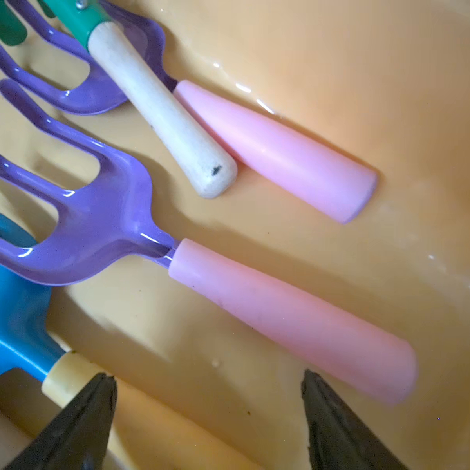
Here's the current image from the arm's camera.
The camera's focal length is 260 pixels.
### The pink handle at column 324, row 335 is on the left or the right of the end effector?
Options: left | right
right

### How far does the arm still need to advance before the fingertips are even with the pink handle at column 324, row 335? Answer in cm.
1.6 cm.

